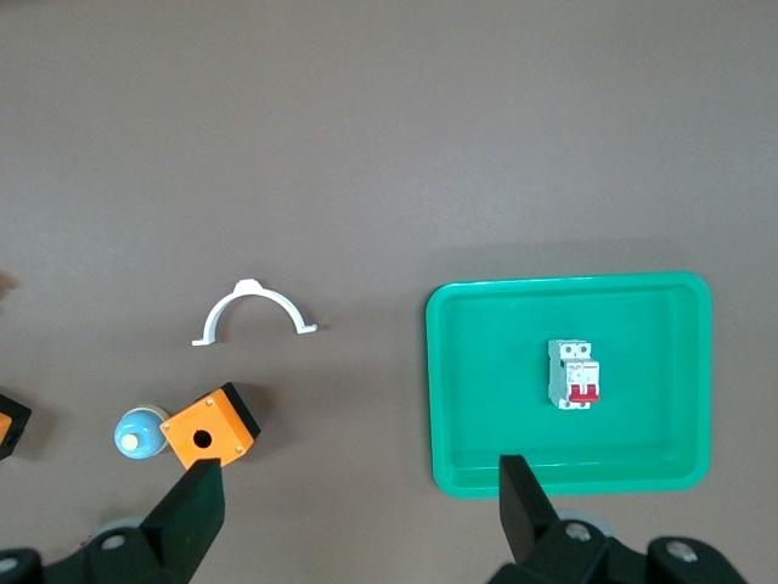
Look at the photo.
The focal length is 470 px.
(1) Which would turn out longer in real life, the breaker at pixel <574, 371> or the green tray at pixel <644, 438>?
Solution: the green tray
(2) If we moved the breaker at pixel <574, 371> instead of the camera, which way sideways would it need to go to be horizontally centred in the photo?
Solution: left
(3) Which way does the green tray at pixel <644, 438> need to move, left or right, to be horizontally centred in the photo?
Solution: left
